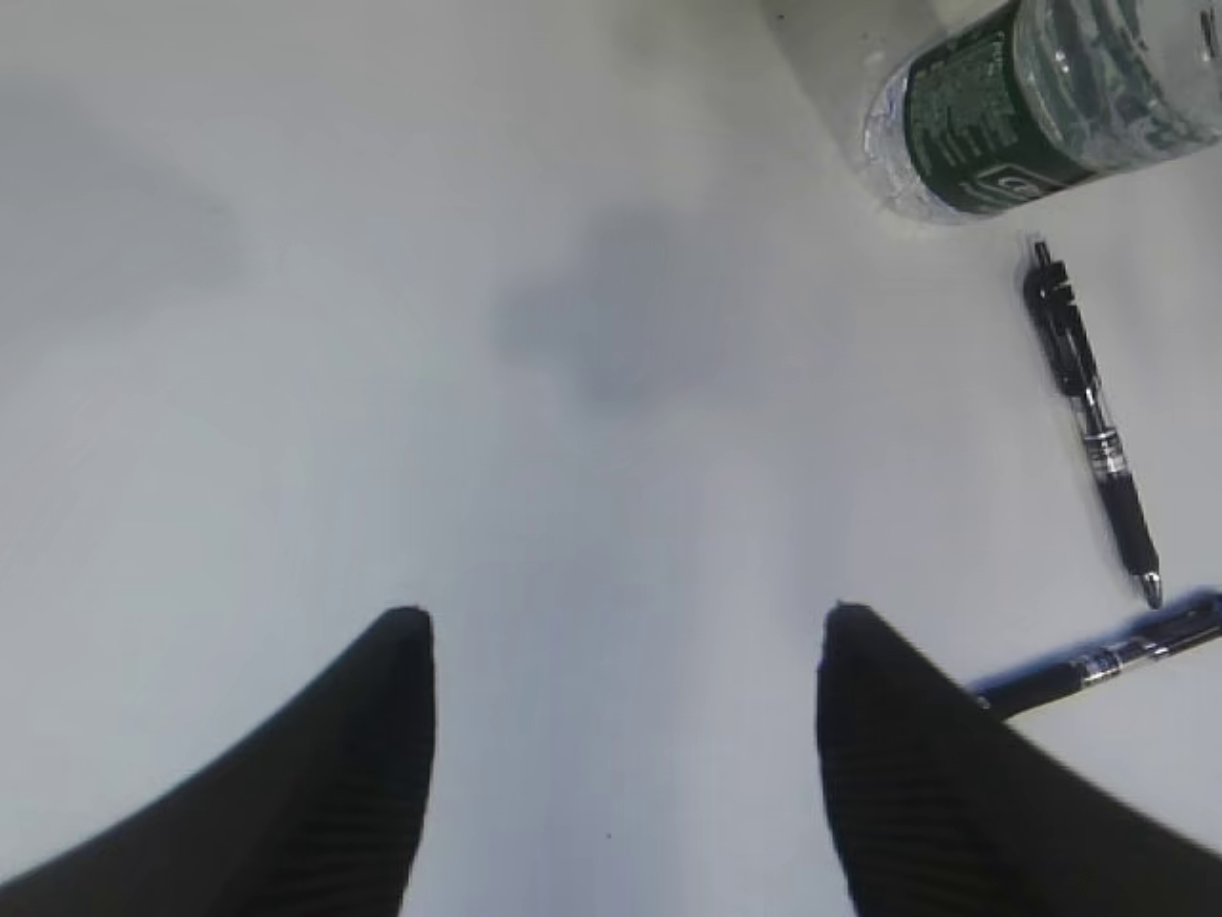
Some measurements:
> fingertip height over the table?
I'd estimate 177 mm.
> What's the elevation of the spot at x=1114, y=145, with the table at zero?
Its height is 93 mm.
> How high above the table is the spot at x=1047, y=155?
Its height is 76 mm.
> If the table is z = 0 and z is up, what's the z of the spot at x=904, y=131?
Its height is 26 mm.
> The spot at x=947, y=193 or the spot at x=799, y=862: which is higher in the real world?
It's the spot at x=947, y=193.
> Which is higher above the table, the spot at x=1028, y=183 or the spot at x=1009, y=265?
It's the spot at x=1028, y=183.
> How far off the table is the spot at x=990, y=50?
Its height is 67 mm.
